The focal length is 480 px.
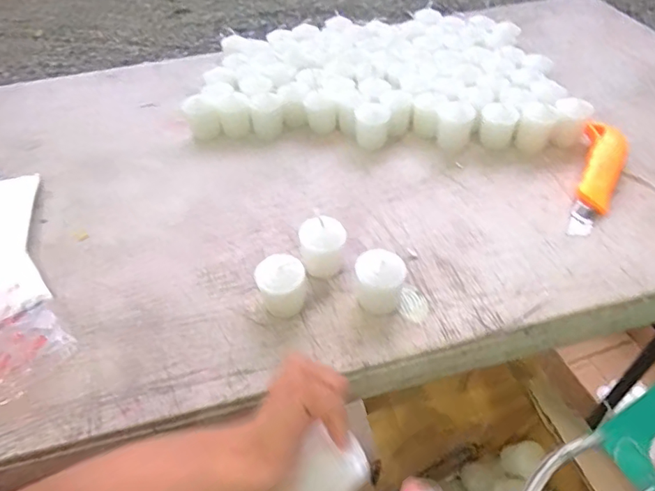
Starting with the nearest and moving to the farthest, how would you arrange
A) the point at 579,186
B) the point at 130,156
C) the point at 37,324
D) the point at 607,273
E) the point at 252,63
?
the point at 37,324
the point at 607,273
the point at 579,186
the point at 130,156
the point at 252,63

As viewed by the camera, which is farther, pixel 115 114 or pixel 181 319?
pixel 115 114

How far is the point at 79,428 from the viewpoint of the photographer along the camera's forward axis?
336 millimetres

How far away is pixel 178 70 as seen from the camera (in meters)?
0.693

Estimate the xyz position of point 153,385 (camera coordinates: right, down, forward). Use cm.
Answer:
(-12.8, 10.3, 35.5)

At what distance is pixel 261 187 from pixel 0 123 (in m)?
0.392

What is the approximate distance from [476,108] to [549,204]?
0.433 ft

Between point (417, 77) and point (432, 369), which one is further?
point (417, 77)

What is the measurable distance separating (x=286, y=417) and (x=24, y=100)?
2.086ft

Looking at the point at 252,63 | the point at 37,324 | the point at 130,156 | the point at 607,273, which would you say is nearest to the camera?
the point at 37,324

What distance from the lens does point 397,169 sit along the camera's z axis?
20.93 inches

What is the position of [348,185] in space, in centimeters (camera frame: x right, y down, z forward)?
(2.2, -6.3, 51.0)

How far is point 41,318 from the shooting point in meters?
0.370

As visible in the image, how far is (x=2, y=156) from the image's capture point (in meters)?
0.573

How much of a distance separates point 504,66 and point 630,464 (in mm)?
532

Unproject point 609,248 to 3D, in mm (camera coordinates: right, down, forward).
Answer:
(257, 3, 440)

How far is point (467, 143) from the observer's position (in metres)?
0.546

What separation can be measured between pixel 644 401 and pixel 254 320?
0.474 metres

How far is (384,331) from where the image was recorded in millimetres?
384

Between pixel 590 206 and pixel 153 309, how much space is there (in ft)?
1.362

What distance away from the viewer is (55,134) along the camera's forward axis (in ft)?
1.925

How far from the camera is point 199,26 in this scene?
8.477 feet

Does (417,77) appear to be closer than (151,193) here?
No
